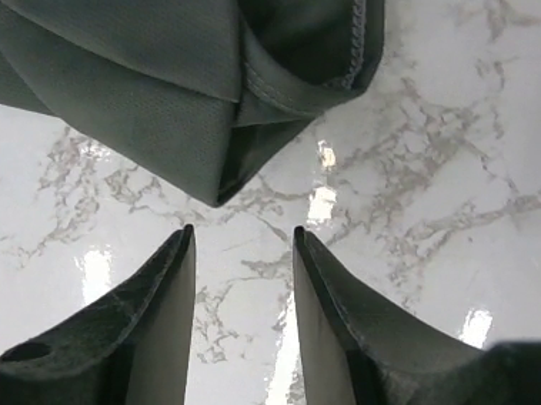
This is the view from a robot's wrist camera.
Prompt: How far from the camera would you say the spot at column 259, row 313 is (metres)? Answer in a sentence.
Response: Seen from the camera, the spot at column 259, row 313 lies at a depth of 0.230 m.

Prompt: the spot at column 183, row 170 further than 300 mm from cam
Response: No

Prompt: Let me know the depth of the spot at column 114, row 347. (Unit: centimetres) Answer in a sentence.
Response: The distance between the lens and the spot at column 114, row 347 is 7.6 cm.

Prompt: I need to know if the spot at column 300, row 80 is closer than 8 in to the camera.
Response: Yes

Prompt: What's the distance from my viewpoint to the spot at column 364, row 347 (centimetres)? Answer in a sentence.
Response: The spot at column 364, row 347 has a depth from the camera of 7.7 cm.

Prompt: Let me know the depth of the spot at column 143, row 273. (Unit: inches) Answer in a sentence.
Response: The spot at column 143, row 273 appears at a camera distance of 4.4 in.

